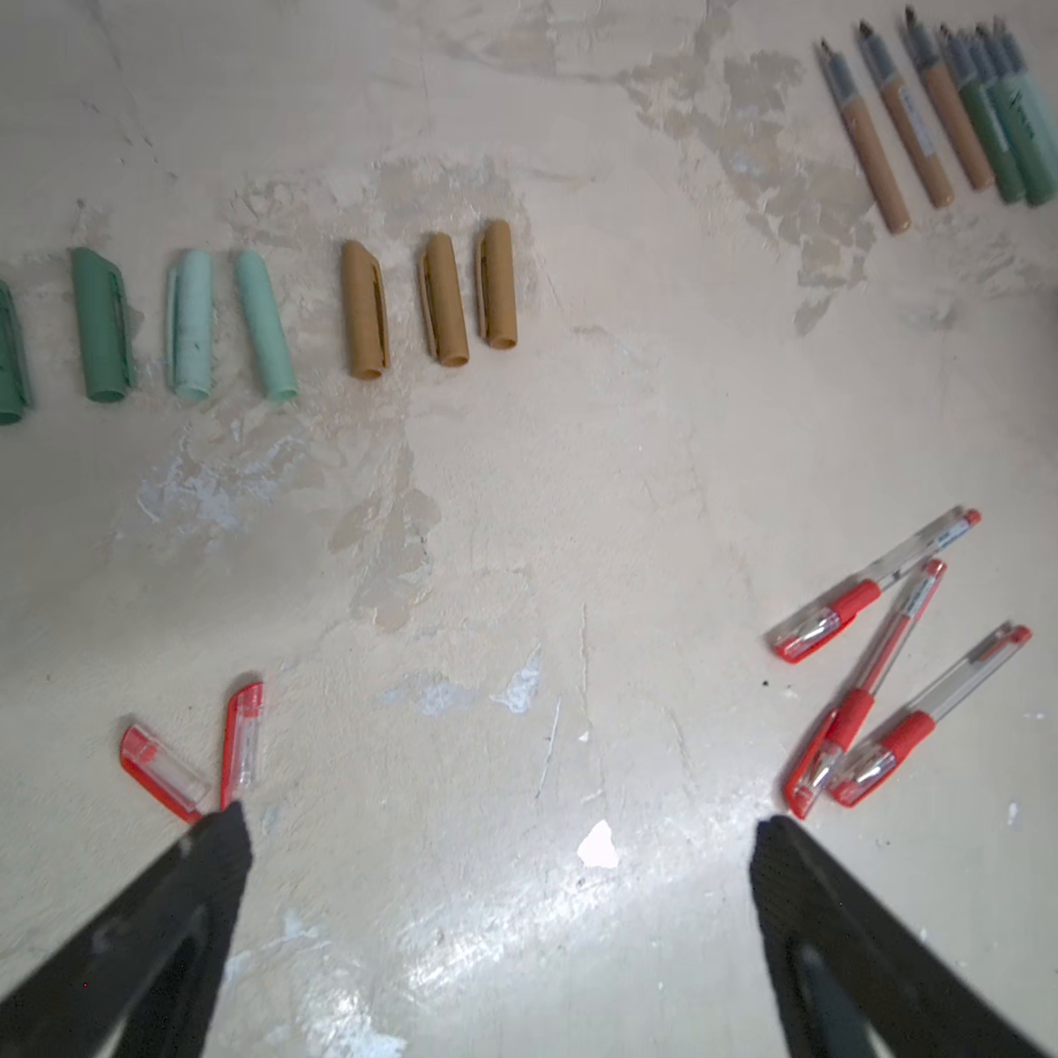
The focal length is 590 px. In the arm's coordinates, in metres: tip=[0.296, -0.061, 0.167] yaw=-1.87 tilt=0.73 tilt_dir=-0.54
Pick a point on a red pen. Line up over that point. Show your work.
Red pen: at (875, 762)
Going straight down, the gripper lands at: (412, 740)
Offset right in the image ≈ 0.219 m
Offset up in the image ≈ -0.015 m
Image right, in the arm's axes = (cos(yaw), sin(yaw)) = (cos(-1.87), sin(-1.87)) = (-0.295, -0.956)
Image up, in the arm's axes = (-sin(yaw), cos(yaw)) = (0.956, -0.295)
Move = offset right × image right + offset up × image up = 0.219 × (-0.295, -0.956) + (-0.015) × (0.956, -0.295) = (-0.079, -0.205) m
Goal = tip + move = (0.296, -0.061) + (-0.079, -0.205) = (0.217, -0.266) m
Distance to move = √((-0.079)² + (-0.205)²) = 0.220 m
Lined up already (within 0.02 m)? 0.220 ≥ 0.02, so no
